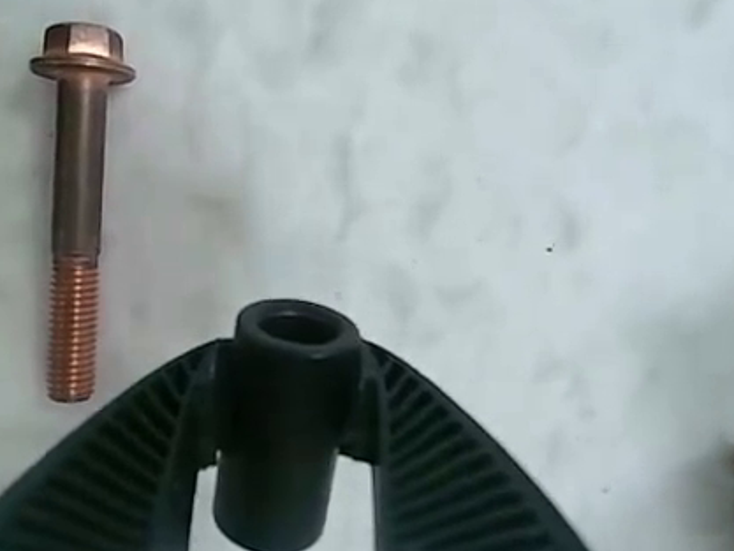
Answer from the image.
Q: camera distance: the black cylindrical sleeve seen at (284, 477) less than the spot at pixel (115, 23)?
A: yes
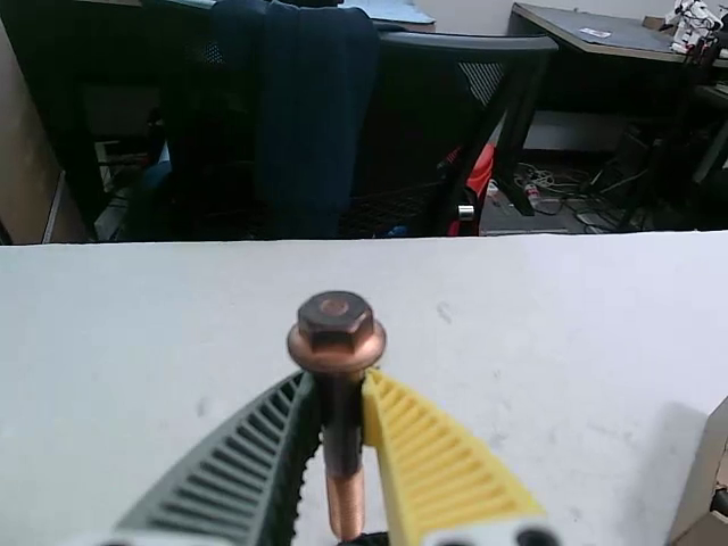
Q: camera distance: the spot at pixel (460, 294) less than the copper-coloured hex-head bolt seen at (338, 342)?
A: no
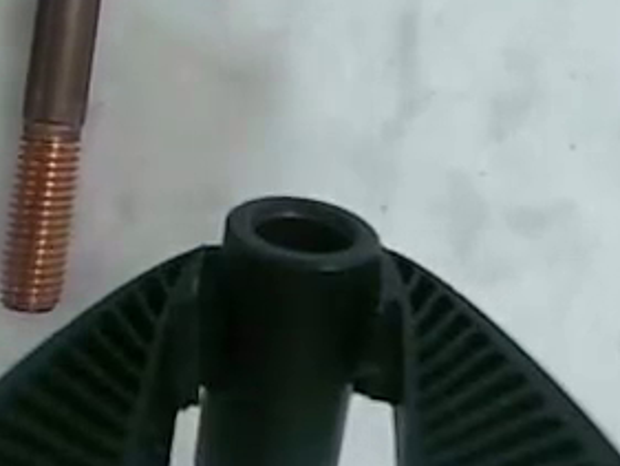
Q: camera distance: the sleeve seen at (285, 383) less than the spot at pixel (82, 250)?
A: yes
